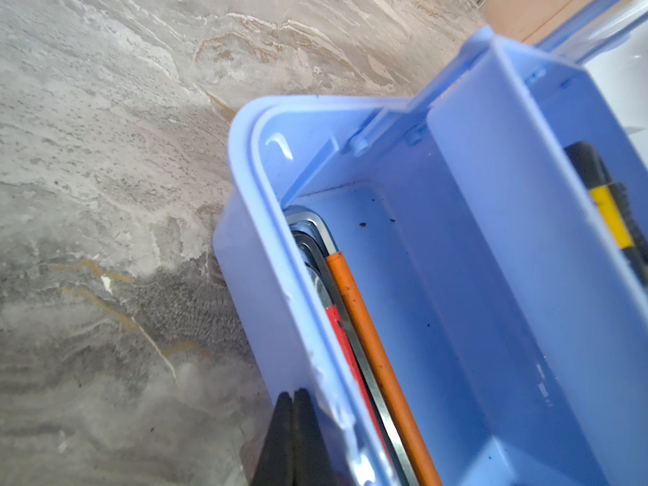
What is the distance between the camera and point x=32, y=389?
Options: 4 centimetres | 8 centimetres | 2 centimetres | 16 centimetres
8 centimetres
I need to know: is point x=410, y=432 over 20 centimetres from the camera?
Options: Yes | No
No
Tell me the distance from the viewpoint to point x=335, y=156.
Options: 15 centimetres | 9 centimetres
15 centimetres
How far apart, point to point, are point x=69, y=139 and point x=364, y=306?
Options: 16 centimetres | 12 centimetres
16 centimetres
